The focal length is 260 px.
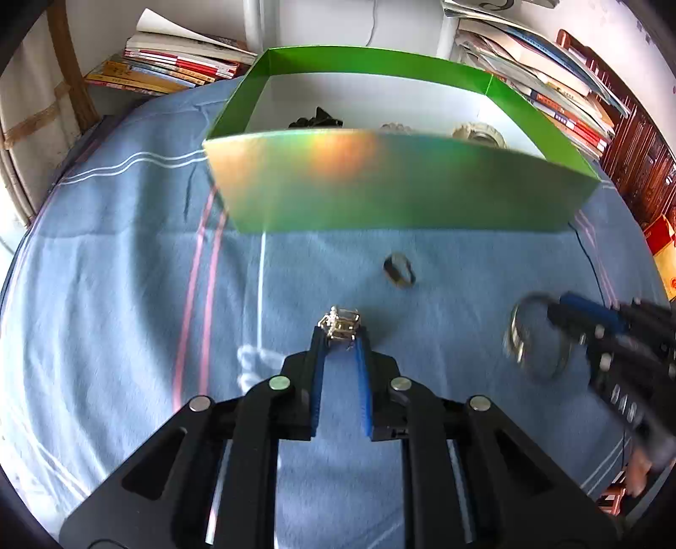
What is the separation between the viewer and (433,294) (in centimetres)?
14.6

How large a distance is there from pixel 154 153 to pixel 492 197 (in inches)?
12.45

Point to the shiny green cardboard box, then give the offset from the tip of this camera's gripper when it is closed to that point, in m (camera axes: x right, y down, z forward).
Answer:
(380,186), offset (0.023, -0.079, 0.002)

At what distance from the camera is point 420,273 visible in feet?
0.503

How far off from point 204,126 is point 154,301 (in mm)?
214

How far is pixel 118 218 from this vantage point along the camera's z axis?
16.7cm

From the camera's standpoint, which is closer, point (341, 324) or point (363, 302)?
point (341, 324)

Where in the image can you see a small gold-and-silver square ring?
(340, 323)

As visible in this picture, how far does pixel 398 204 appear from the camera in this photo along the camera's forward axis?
0.146m

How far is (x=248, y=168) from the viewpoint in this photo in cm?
11.4

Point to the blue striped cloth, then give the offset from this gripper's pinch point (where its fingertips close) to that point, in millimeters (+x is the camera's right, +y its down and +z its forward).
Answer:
(126, 275), offset (-150, -30, 9)

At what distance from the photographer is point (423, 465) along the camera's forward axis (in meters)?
0.045

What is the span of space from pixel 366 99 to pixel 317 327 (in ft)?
0.879

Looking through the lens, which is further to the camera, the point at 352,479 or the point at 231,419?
the point at 352,479

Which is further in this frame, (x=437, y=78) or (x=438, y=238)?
(x=437, y=78)

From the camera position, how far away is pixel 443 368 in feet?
0.408

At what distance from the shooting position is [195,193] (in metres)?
0.182

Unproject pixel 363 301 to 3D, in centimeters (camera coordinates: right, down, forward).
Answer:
(1.4, 1.8, 14.3)

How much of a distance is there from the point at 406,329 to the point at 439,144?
0.097m

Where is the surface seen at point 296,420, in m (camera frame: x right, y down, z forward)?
(-0.012, 0.044, 0.066)
